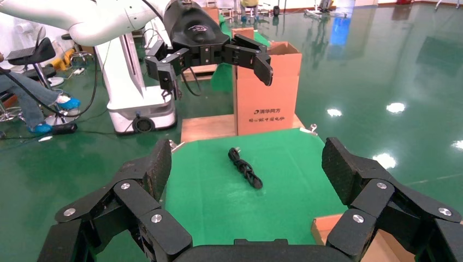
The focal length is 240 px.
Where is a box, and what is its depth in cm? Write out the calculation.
Location: (264, 105)
Endpoints: (234, 89), (297, 87)
Size in the image = √((297 - 234)² + (89 - 87)²) = 63 px
Real size ≈ 43.9 cm
Distance from the camera = focal length · real size / size in the image = 240 · 43.9 / 63 = 167.2 cm
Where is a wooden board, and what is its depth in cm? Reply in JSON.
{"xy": [208, 127], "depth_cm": 243.7}
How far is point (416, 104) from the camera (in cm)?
261.8
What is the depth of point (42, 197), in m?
1.834
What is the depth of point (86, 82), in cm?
361.5
